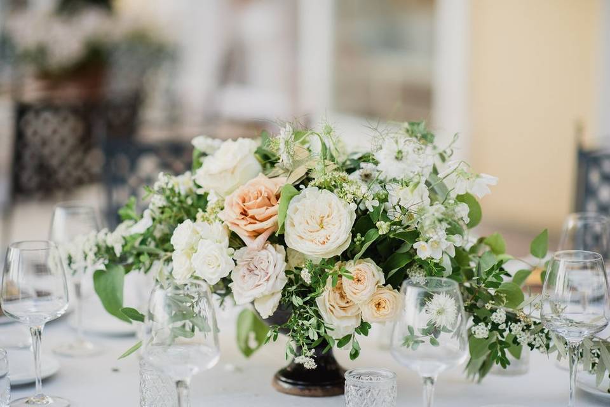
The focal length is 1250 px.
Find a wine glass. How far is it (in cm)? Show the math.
Position in the image: (79, 275)
Edges: (72, 201), (81, 355)
Apparent span = √((81 − 72)² + (355 − 201)²) = 154 px
Real span ≈ 22.5 cm
Depth = focal length × real span / apparent span = 1250 × 22.5 / 154 = 182.6 cm
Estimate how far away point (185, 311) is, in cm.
135.5
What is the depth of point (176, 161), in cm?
263.7
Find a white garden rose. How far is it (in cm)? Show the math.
Position in the image: (319, 223)
Edges: (288, 206), (350, 241)
Apparent span = √((350 − 288)² + (241 − 206)²) = 71 px
Real span ≈ 8.5 cm
Depth = focal length × real span / apparent span = 1250 × 8.5 / 71 = 149.6 cm
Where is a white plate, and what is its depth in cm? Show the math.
Position in the image: (27, 367)
Edges: (8, 367), (59, 365)
Apparent span = √((59 − 8)² + (367 − 365)²) = 51 px
Real span ≈ 6.8 cm
Depth = focal length × real span / apparent span = 1250 × 6.8 / 51 = 166.7 cm
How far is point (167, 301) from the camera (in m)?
1.354
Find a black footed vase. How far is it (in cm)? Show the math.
Position in the image: (308, 377)
Edges: (263, 319), (331, 395)
Apparent span = √((331 − 263)² + (395 − 319)²) = 102 px
Real span ≈ 13.2 cm
Depth = focal length × real span / apparent span = 1250 × 13.2 / 102 = 161.8 cm
